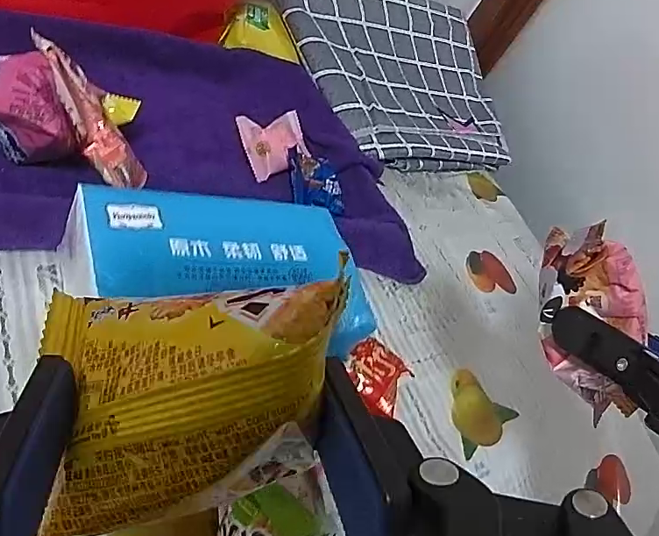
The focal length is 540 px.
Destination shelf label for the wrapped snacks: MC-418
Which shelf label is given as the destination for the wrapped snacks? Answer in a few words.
Shelf label MC-418
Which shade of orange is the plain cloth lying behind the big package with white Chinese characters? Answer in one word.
Purple
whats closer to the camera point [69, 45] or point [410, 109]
point [69, 45]
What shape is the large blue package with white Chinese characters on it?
A rectangular block
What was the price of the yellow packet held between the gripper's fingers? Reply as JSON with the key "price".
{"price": "cannot tell from the photo"}
